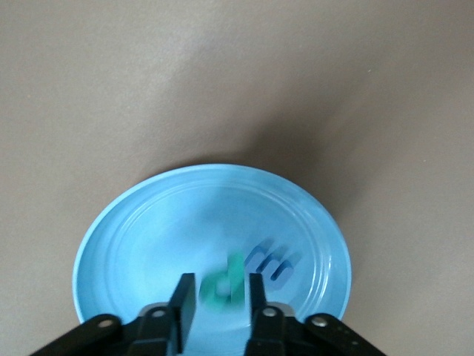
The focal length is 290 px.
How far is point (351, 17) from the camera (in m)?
0.18
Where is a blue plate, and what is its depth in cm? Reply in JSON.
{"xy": [221, 222], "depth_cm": 21.0}
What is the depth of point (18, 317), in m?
0.23
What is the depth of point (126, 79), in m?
0.18
